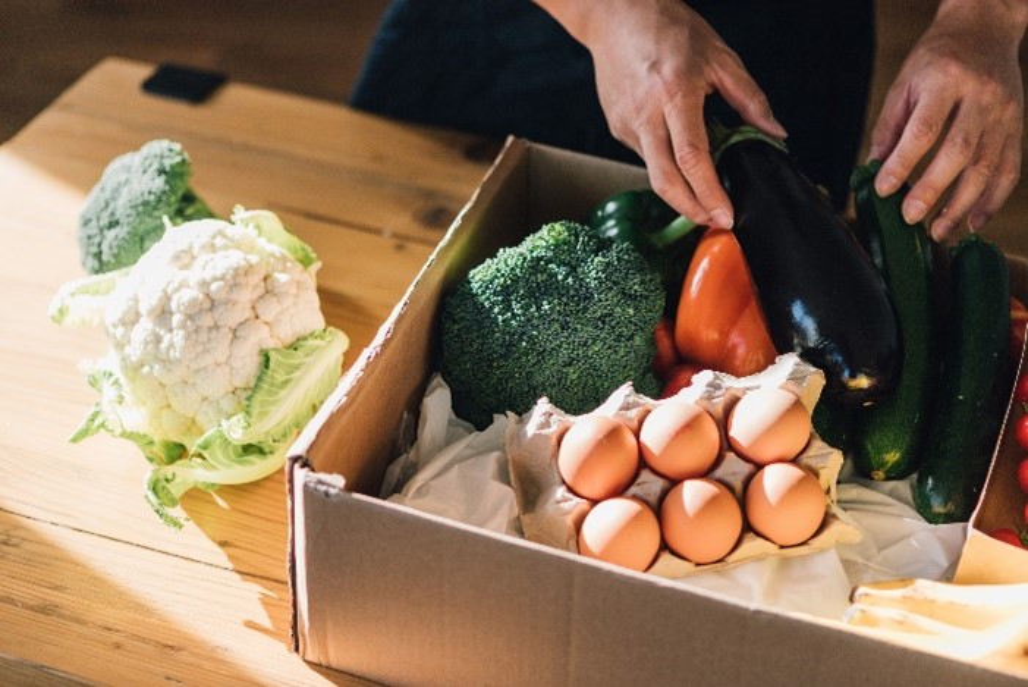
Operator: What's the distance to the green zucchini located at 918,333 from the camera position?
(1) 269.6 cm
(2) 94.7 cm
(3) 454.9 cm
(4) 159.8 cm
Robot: (2) 94.7 cm
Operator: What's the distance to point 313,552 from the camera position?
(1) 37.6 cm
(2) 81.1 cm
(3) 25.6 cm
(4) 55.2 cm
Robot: (2) 81.1 cm
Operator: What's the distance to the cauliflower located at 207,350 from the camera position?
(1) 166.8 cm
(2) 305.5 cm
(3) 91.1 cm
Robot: (3) 91.1 cm
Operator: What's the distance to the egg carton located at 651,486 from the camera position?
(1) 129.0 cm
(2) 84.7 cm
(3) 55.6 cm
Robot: (2) 84.7 cm
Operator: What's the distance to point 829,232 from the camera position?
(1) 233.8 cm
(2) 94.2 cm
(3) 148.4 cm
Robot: (2) 94.2 cm
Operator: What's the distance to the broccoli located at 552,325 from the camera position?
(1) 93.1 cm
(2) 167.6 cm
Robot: (1) 93.1 cm
